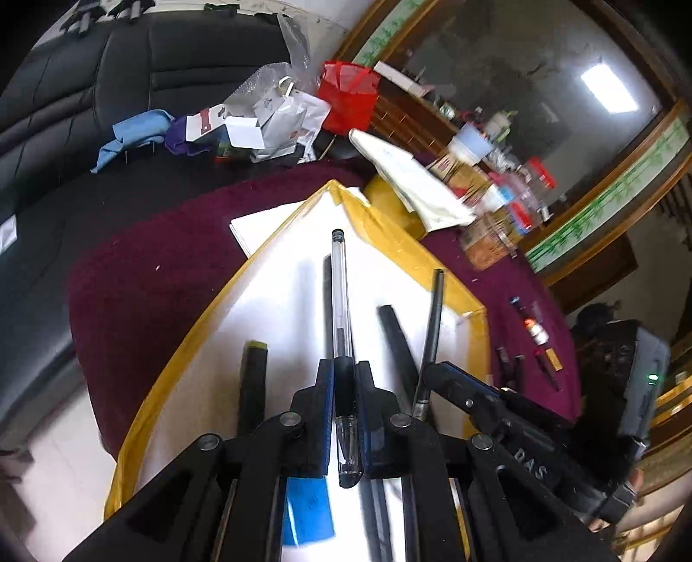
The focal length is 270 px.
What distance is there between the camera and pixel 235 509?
1.59 inches

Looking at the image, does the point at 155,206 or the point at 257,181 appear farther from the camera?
the point at 155,206

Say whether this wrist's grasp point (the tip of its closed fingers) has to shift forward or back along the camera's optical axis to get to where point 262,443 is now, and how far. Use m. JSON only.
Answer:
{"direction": "back", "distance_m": 0.066}

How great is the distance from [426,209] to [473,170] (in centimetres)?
20.5

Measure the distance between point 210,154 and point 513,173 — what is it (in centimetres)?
82.0

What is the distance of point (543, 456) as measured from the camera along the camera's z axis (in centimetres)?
7.8

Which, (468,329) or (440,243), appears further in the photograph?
(440,243)

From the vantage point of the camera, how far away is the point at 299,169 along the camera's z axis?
297 millimetres

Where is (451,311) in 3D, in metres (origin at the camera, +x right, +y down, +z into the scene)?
(0.133, 0.017, 0.304)

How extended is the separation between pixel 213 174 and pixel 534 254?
1.606 meters

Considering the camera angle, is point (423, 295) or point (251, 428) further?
point (423, 295)

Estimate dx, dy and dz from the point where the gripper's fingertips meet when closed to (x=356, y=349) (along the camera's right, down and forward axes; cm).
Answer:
(1.2, 0.6, 7.7)

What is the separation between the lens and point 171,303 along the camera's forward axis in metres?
0.153

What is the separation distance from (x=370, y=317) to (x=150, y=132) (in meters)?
0.852

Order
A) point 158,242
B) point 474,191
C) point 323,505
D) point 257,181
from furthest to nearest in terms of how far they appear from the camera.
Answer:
point 474,191 > point 257,181 > point 158,242 > point 323,505

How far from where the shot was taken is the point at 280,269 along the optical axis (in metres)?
0.200

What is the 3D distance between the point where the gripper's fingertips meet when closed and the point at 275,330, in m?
0.065

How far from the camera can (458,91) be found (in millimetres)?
1004

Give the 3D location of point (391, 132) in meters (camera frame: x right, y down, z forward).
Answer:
(0.257, -0.855, 1.170)

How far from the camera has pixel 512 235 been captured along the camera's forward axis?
36.6cm

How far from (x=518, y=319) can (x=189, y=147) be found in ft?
3.164

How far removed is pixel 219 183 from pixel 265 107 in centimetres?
28.8

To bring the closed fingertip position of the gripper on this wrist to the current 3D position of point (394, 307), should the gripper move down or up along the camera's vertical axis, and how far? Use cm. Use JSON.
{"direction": "up", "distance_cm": 2.5}

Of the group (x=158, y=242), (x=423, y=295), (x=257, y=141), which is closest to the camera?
(x=158, y=242)

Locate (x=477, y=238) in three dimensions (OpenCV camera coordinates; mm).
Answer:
(231, -101, 404)

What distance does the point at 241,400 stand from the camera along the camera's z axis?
0.438 ft

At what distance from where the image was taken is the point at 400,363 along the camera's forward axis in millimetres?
216
